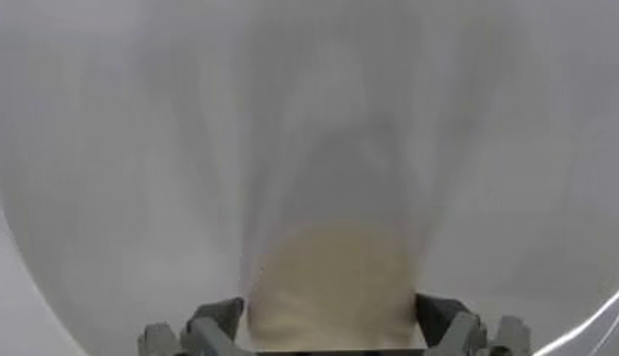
**Question:** The plate at x=342, y=85 closer than 40 cm to the lens? Reply YES or NO.
**Answer:** YES

**Question:** I want to know how far the spot at pixel x=394, y=196 is from the camera.
**Answer:** around 24.2 cm

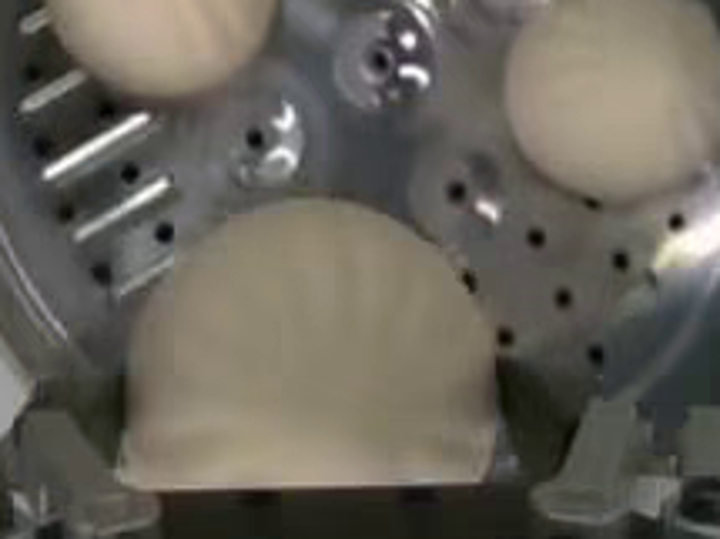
**Question:** The spot at pixel x=440, y=172 closer than 30 cm to the lens? Reply YES or NO.
**Answer:** NO

**Question:** I want to know how far the spot at pixel x=477, y=58 is from the camera.
**Answer:** around 38.7 cm

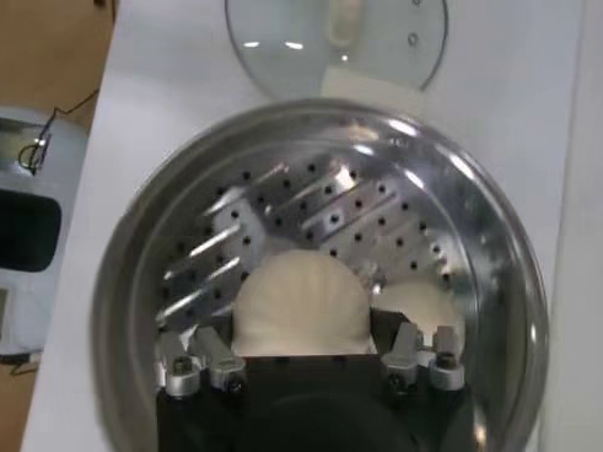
**Question:** The spot at pixel x=151, y=289 closer than 20 cm to the lens? Reply YES or NO.
**Answer:** NO

**Question:** I want to know how far the cream baozi at x=302, y=299 is from the camera.
**Answer:** around 22.6 cm

